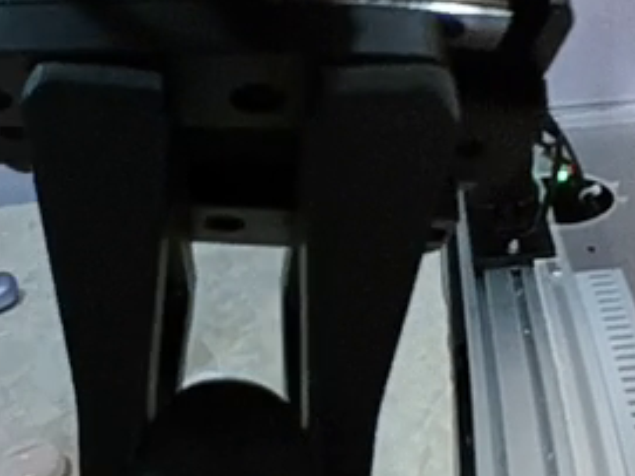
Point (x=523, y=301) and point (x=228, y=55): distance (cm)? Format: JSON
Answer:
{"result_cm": 52.5}
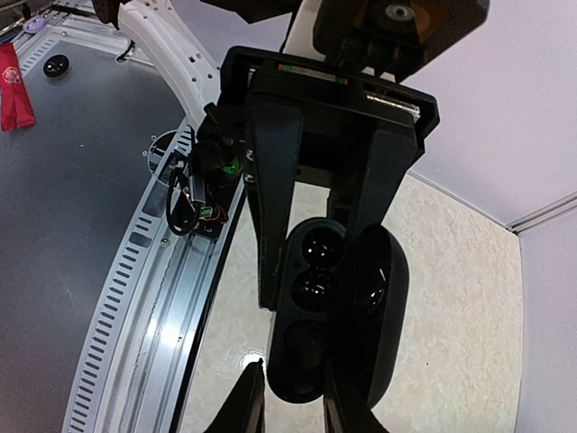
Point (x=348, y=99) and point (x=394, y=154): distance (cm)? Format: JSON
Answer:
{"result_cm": 2.8}
